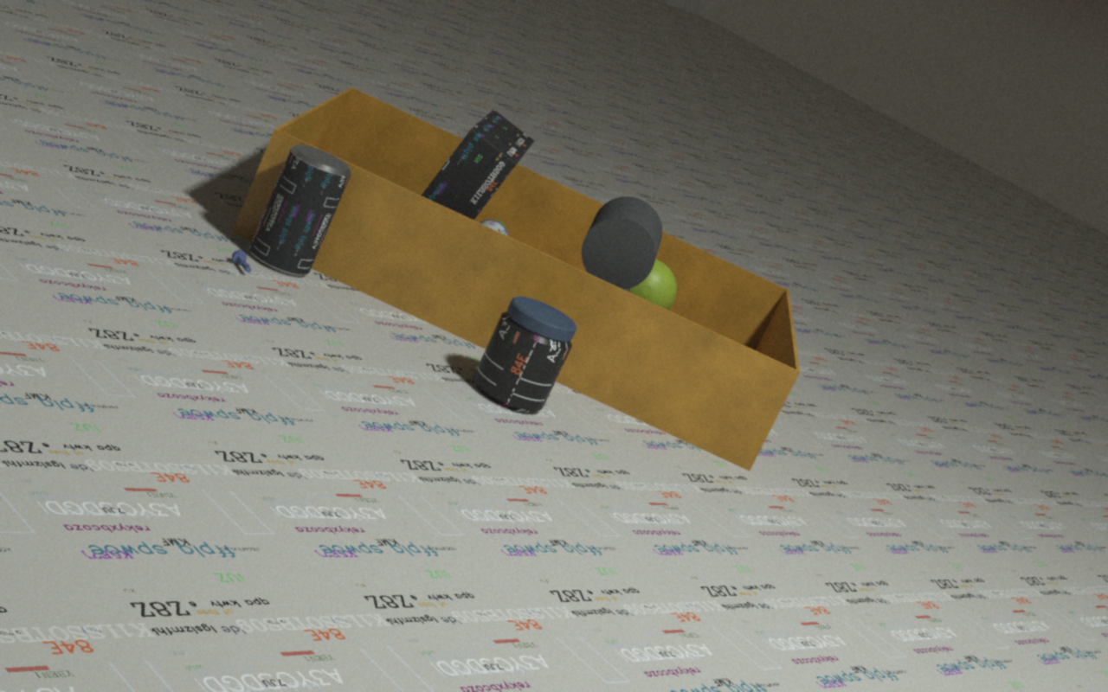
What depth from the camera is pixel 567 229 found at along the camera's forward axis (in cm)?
231.5

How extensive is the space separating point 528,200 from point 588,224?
8.0 cm

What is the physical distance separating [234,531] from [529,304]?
0.580m

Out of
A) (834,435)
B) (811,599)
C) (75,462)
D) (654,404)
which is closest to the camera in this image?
(75,462)

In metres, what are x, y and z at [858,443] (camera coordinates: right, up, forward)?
(0.371, -0.119, 2.261)

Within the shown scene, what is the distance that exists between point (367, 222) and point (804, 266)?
1.441 meters

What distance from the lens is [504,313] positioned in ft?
5.930

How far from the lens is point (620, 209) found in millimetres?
1978

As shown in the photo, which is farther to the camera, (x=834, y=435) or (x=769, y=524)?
(x=834, y=435)

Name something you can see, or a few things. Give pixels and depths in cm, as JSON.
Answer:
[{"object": "mug", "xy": [622, 242], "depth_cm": 194.9}, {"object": "can", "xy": [299, 210], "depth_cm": 186.3}]

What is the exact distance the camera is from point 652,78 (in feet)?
15.807

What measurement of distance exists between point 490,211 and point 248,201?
1.481ft

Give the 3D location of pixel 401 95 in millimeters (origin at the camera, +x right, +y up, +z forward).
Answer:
(-253, 416, 3073)

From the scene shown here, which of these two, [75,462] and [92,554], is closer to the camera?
[92,554]

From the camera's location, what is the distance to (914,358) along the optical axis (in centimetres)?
289.7

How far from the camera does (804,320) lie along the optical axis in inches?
110.30

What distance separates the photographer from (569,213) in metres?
2.309

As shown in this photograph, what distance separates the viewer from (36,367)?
55.30 inches
